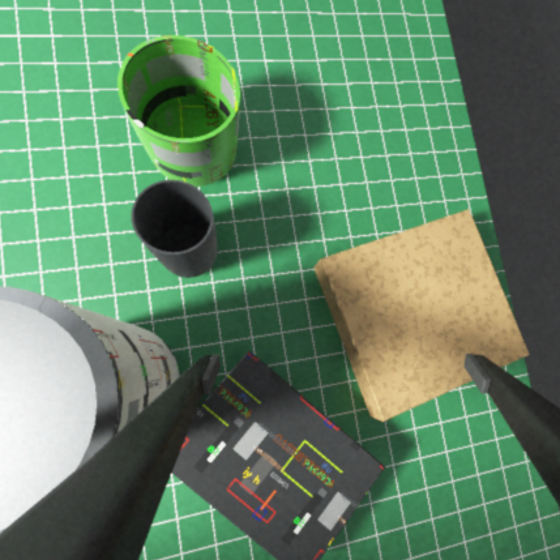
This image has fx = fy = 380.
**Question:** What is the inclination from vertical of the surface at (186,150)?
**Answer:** 1 deg.

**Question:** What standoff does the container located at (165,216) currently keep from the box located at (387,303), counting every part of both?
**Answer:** 59 millimeters.

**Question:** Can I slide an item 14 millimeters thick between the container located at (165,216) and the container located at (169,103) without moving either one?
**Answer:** Yes.

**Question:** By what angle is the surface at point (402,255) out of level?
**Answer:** 0 deg.

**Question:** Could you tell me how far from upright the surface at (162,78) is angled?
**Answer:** 2 deg.

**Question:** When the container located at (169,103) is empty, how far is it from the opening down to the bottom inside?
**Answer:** 47 millimeters.

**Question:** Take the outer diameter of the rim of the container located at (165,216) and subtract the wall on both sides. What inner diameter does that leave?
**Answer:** 34 millimeters.

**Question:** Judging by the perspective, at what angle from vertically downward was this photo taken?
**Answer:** 13 deg.

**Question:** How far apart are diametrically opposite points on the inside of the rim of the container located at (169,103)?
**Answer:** 53 millimeters.

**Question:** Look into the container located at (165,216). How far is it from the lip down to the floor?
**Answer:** 54 millimeters.

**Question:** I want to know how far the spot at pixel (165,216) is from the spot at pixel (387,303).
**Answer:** 134 millimeters.

